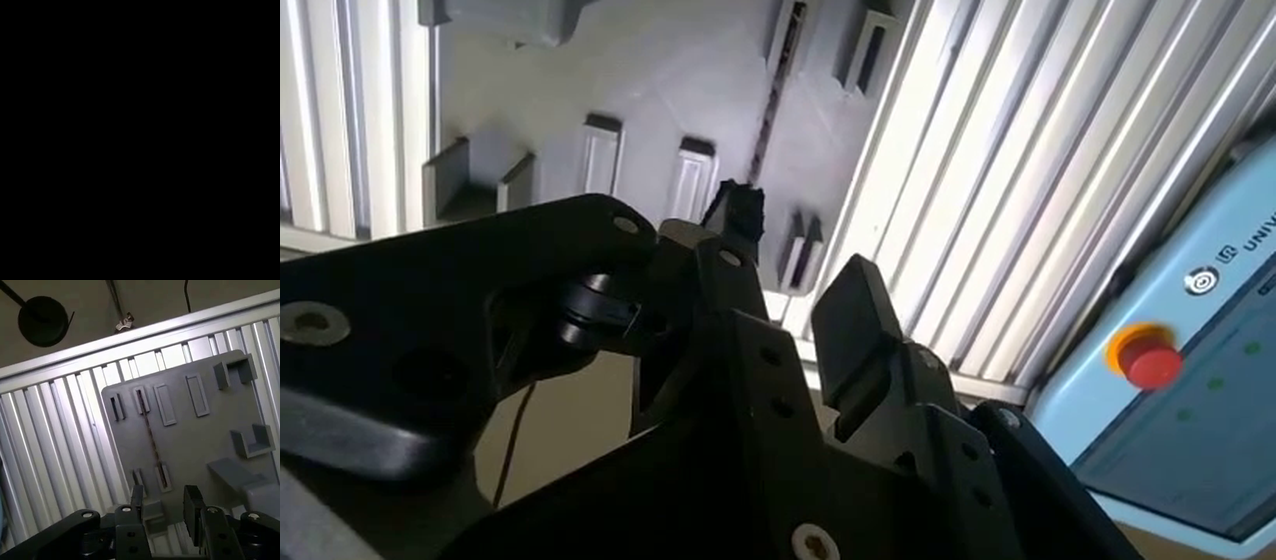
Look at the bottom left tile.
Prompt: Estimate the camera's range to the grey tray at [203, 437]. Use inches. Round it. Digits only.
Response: 13

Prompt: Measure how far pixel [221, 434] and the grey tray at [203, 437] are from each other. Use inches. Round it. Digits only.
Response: 1

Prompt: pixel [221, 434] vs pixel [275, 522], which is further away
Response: pixel [221, 434]

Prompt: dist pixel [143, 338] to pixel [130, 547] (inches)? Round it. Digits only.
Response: 12

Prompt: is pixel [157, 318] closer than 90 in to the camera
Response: yep

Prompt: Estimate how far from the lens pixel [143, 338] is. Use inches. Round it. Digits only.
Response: 13

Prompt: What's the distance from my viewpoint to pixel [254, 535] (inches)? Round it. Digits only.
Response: 4

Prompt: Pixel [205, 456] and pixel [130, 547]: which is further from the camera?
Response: pixel [205, 456]

